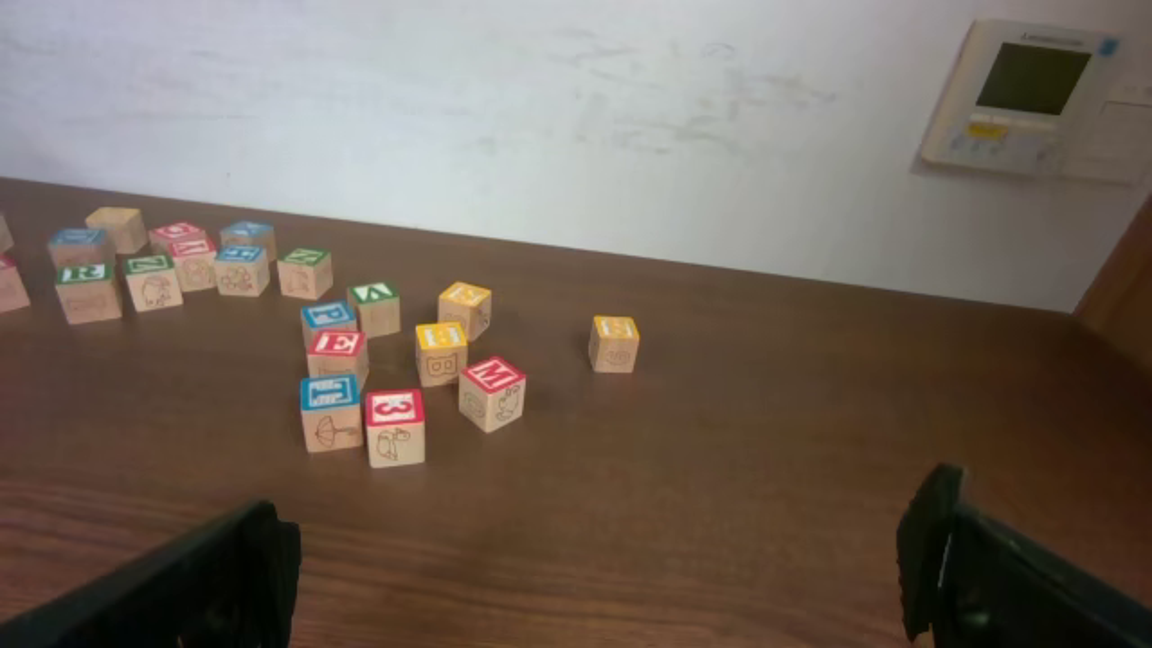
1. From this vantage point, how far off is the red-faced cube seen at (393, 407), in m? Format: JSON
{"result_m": 0.325}
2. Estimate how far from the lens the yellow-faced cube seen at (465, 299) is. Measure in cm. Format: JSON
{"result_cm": 43.9}
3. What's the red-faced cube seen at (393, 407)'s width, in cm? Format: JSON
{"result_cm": 2.9}
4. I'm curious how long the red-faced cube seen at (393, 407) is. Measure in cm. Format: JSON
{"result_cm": 4.1}
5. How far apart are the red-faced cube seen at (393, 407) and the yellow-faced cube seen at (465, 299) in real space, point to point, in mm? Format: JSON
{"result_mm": 132}
